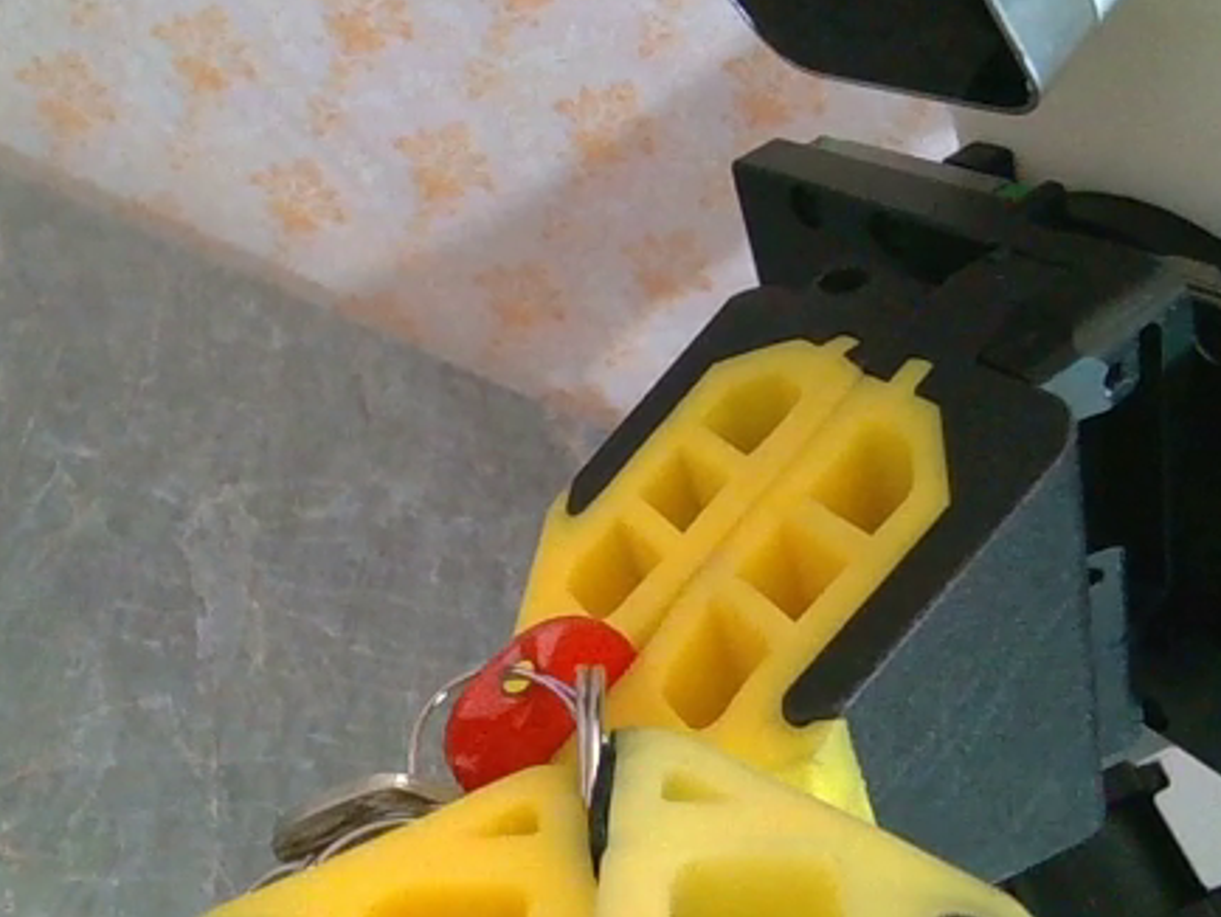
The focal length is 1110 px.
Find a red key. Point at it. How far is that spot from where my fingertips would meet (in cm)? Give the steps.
Where the fingertips would meet: at (599, 794), depth ≈ 9.4 cm
Red key: at (507, 727), depth ≈ 10.7 cm
Ahead = object depth - fingertip depth = 10.7 - 9.4 = 1.3 cm
Right of the fingertips ≈ -0.9 cm
Down from the fingertips ≈ -0.2 cm
Straight-line distance = √(ahead² + right² + down²) = √(1.3² + (-0.9)² + (-0.2)²) = 1.6 cm
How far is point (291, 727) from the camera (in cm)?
44.4
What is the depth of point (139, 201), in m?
0.668
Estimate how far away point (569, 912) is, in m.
0.065
